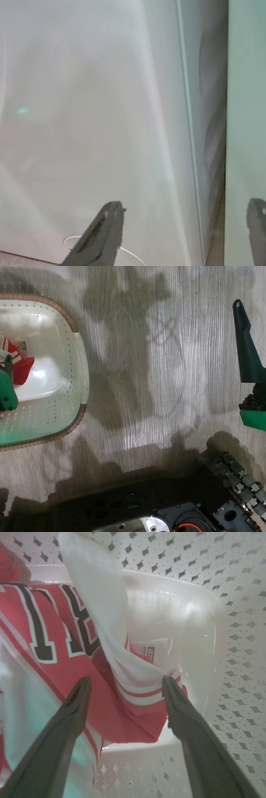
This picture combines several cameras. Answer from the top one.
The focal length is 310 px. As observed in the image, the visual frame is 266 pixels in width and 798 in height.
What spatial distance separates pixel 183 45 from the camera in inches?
6.79

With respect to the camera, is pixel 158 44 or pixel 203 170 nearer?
pixel 158 44

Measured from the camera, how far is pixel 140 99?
0.180 m

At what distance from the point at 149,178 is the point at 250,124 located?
90 millimetres

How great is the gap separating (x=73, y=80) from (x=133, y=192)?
0.105 metres

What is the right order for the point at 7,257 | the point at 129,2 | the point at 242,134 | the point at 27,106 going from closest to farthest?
the point at 129,2 < the point at 242,134 < the point at 27,106 < the point at 7,257

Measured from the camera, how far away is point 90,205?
0.292 metres

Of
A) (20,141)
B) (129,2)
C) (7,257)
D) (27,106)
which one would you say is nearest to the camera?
(129,2)

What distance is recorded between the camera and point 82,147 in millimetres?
231

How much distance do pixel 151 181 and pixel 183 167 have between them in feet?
0.088

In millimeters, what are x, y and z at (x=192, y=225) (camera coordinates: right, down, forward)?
(57, 90, 287)

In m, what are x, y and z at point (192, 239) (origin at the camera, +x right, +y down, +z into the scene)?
(0.060, 0.109, 0.300)

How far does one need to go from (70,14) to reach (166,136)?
0.283ft

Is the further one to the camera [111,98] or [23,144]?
[23,144]

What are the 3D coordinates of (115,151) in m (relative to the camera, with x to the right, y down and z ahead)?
(-0.012, 0.013, 0.221)

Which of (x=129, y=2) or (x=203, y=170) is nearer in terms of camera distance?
(x=129, y=2)

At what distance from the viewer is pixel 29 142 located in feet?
0.820

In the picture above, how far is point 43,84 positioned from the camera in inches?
7.89

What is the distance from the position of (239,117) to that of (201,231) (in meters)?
0.190

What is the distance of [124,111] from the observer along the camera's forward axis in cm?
19.1

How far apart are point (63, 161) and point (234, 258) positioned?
0.186 metres

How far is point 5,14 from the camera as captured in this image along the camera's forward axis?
0.173 meters

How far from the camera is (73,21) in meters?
0.161
